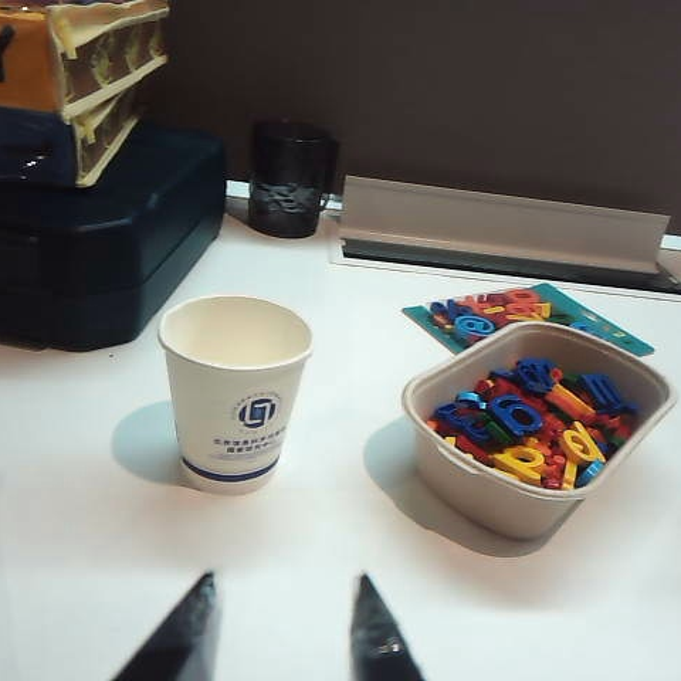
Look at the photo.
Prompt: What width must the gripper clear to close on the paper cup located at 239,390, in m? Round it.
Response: 0.06 metres

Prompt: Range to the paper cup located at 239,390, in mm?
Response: 293 millimetres

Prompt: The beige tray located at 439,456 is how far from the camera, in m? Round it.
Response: 0.33 metres

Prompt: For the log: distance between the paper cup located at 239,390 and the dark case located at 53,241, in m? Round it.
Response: 0.18 metres

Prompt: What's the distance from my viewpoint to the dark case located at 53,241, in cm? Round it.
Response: 39 centimetres

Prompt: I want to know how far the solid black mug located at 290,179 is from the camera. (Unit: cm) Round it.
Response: 63 centimetres

